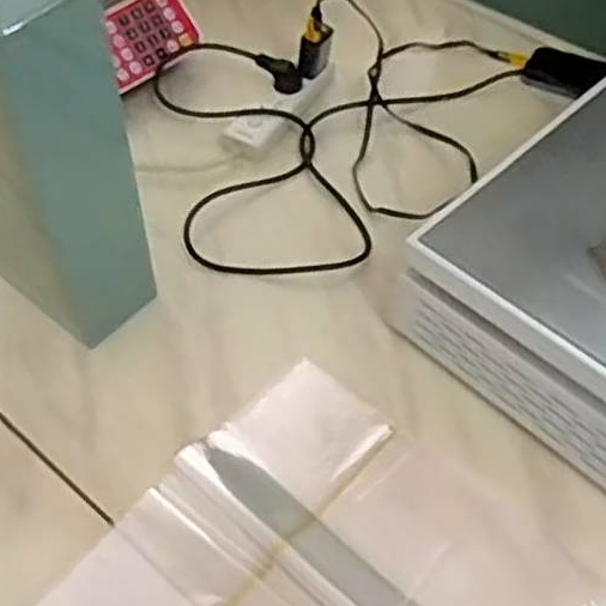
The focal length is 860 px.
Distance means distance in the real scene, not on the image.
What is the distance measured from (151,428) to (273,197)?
0.311m

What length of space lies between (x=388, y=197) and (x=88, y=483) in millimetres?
445

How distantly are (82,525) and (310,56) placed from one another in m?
0.588

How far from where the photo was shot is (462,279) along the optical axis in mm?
720

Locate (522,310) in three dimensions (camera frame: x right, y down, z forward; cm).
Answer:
(17.1, 0.7, 69.4)

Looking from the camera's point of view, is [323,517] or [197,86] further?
[197,86]

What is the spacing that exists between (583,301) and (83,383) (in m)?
0.440

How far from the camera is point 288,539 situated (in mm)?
708

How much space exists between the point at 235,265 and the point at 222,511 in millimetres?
275

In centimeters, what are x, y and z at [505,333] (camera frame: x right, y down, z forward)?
(16.3, 2.5, 71.3)

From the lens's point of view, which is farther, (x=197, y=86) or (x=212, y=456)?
(x=197, y=86)

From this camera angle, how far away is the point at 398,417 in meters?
0.784

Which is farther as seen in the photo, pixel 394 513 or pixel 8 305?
pixel 8 305

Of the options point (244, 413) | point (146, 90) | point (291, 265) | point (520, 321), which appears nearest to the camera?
point (520, 321)

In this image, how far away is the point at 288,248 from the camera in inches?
35.65

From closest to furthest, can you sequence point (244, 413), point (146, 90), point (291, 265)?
point (244, 413), point (291, 265), point (146, 90)

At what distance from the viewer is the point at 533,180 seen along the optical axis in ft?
2.539

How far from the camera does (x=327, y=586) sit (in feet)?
2.242

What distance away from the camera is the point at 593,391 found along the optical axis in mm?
674

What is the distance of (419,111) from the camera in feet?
3.408

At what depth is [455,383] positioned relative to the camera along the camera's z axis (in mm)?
800

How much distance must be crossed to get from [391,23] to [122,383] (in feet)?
2.063

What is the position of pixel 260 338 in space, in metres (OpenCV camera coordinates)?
(-0.042, 0.035, 0.842)
